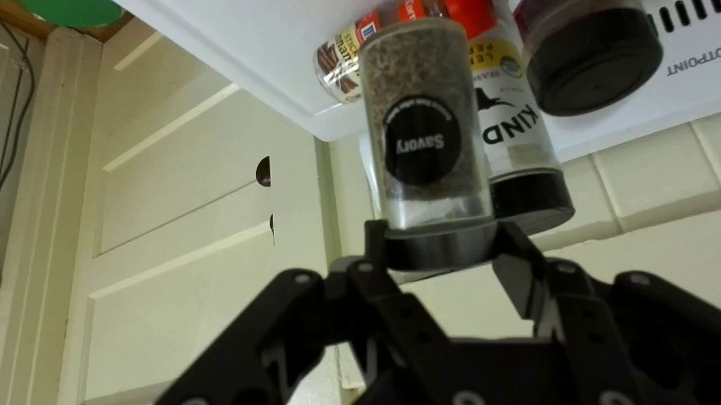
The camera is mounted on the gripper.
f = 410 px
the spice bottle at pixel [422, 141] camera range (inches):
5.7
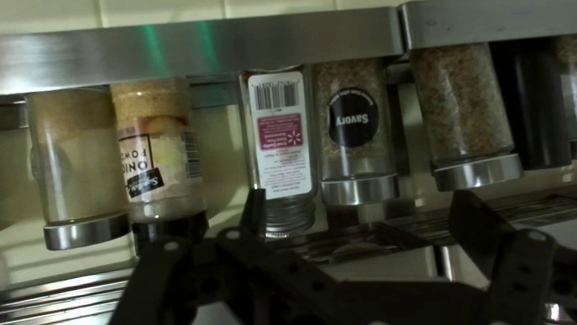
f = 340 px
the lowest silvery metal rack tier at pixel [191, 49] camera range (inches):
6.3
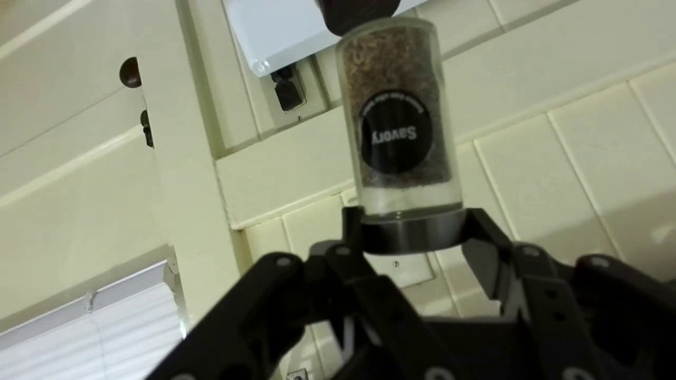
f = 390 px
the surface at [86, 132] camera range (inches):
31.2
